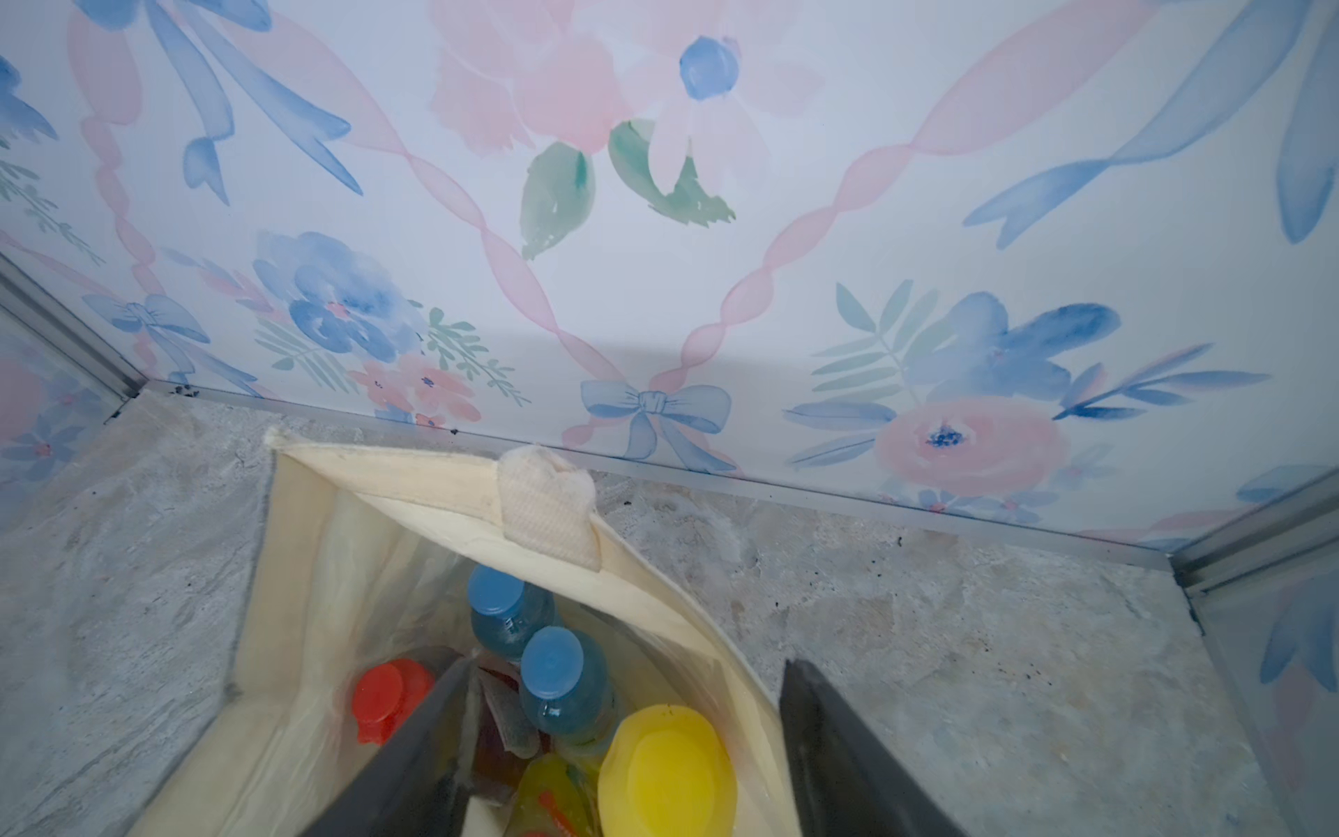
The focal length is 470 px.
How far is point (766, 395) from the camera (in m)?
0.42
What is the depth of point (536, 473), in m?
0.16
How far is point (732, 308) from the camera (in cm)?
35.9
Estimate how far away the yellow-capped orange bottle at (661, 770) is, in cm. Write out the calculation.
Physical size ≈ 4.6 cm
Edges: (598, 770), (734, 770)
Size in pixels = 734 − 598 = 136 px
Depth = focal length × physical size / size in pixels = 470 × 4.6 / 136 = 15.9 cm
